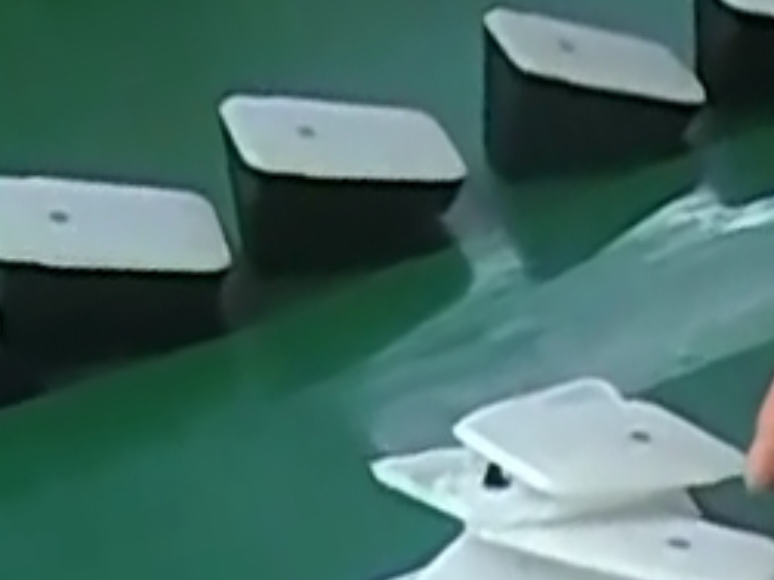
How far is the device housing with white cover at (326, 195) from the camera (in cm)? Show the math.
Edge pixels: (230, 177), (466, 177)
True size ≈ 7.2 cm
Size in the image = 466 - 230 = 236 px
Focal length ≈ 1890 px
Distance from the camera = focal length · true size / size in the image = 1890 · 7.2 / 236 = 57.7 cm
